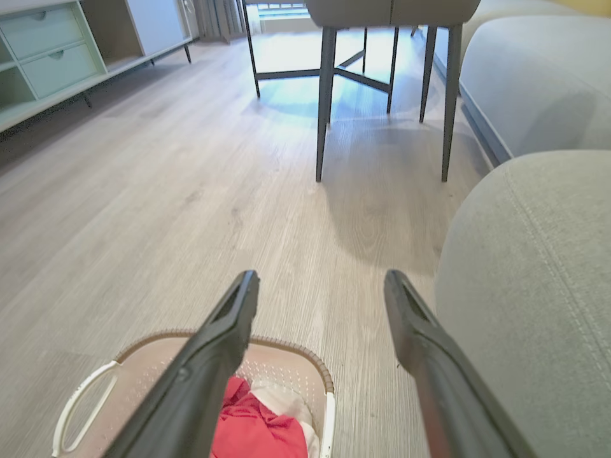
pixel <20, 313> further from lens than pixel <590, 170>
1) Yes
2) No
1
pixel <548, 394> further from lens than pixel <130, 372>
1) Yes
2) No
2
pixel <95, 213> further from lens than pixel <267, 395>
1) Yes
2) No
1
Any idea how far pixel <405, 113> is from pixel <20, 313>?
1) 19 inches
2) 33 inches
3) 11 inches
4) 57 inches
4
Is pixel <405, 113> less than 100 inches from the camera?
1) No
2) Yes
2
